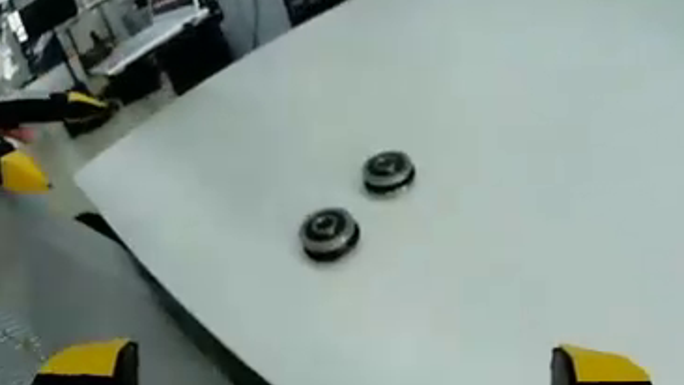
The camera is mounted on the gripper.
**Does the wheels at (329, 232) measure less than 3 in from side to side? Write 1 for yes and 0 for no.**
1

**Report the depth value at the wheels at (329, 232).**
275 mm

